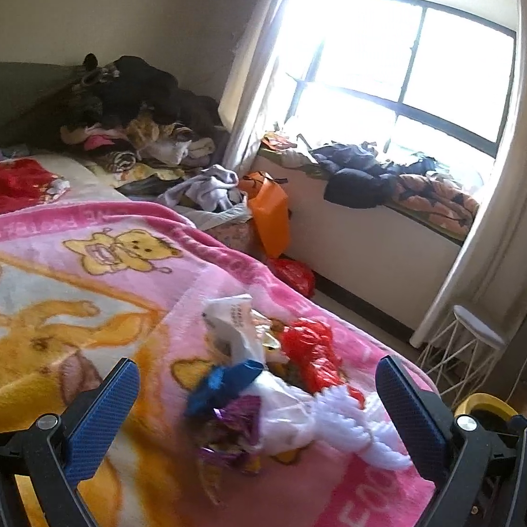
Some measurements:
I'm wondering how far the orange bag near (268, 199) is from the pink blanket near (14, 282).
134.1 centimetres.
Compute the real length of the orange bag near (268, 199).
49.7 centimetres.
